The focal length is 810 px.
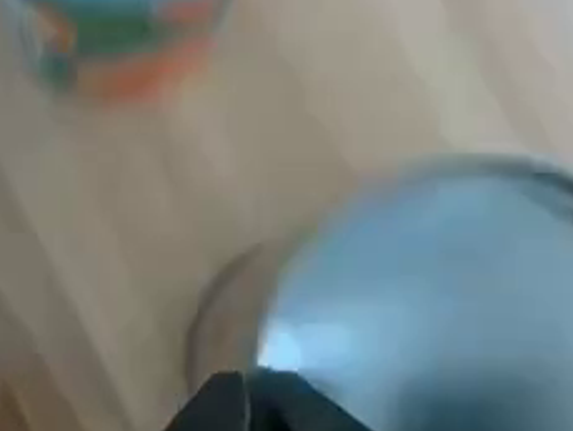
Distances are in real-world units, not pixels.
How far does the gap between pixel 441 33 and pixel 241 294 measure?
0.091 metres

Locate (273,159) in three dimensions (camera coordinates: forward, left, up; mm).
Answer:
(216, 4, 14)

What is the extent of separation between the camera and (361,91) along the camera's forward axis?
0.225 meters

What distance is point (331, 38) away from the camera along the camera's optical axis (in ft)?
0.742

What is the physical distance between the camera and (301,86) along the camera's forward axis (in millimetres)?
222

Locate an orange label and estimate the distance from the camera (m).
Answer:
[138,68], 0.191 m

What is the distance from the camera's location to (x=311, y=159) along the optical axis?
0.717 ft

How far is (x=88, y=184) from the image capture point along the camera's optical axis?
20.3 centimetres

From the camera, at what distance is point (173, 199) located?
0.208 m

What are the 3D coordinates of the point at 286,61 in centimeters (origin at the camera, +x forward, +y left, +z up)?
(22.2, 0.1, 4.0)

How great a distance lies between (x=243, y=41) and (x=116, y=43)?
5.3 cm

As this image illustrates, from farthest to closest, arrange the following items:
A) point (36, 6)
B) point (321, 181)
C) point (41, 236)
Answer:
point (321, 181)
point (41, 236)
point (36, 6)

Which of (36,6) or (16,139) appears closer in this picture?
(36,6)

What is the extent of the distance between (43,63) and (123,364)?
0.074 metres

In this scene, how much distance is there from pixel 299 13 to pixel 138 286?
8.5 centimetres

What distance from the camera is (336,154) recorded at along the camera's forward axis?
8.68 inches

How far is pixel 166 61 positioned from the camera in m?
0.193

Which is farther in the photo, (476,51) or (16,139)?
(476,51)
